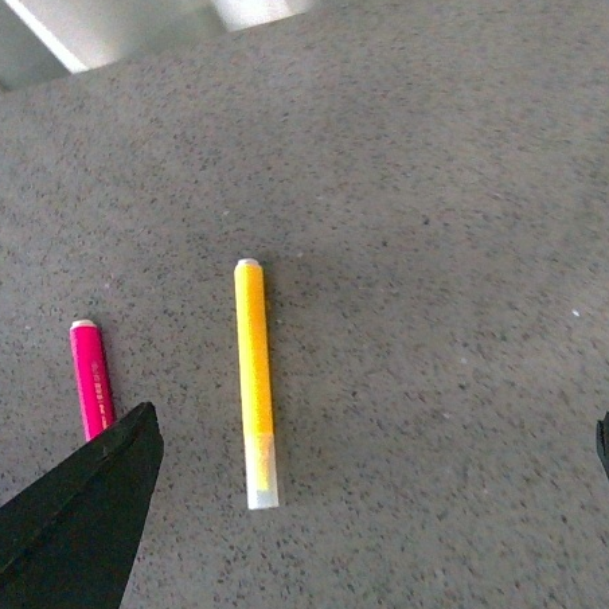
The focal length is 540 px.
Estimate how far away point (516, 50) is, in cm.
32.5
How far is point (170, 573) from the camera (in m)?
0.27
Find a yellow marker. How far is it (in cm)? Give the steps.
Location: (262, 490)
Endpoints: (247, 259), (263, 507)
Size in pixels = √((263 - 247)² + (507 - 259)²) = 249 px
Physical size ≈ 13.4 cm
Distance = focal length × physical size / size in pixels = 540 × 13.4 / 249 = 29.1 cm
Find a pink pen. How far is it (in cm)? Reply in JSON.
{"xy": [92, 378], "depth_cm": 30.8}
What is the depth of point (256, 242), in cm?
32.5
